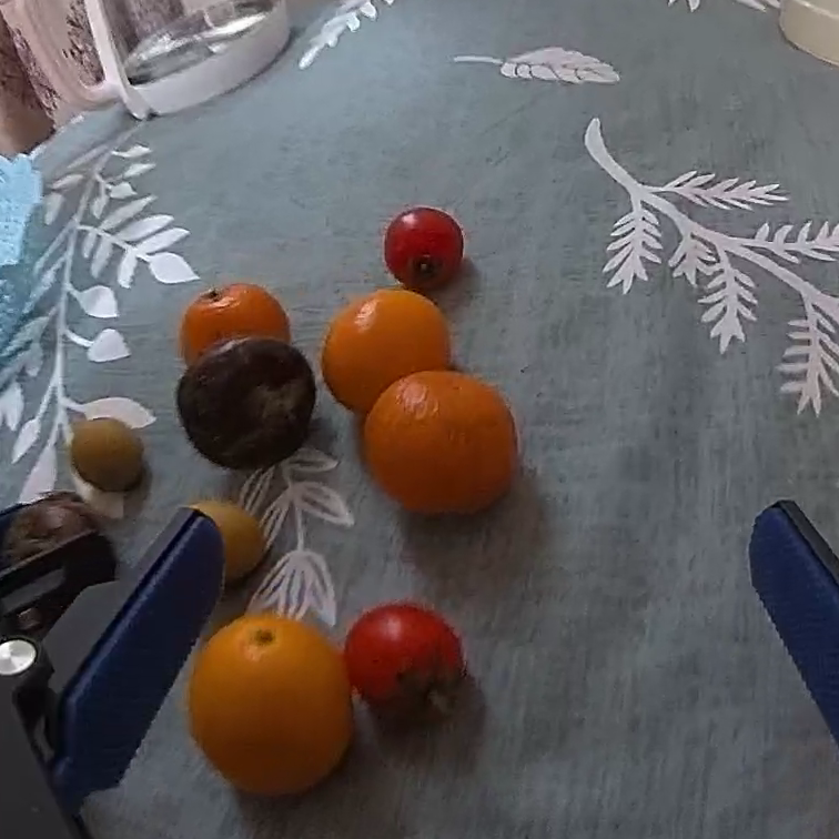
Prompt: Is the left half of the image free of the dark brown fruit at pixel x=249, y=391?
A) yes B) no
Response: B

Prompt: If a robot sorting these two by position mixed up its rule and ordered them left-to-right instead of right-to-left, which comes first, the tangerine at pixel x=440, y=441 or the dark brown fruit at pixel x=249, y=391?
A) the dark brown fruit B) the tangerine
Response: A

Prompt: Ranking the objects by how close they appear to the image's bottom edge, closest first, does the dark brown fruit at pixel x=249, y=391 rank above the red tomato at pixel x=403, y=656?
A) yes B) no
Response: B

